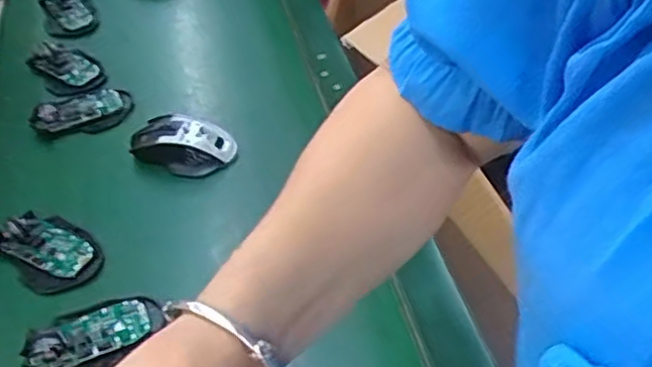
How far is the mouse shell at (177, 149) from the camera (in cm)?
75.0
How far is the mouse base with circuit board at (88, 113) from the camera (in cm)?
81.2
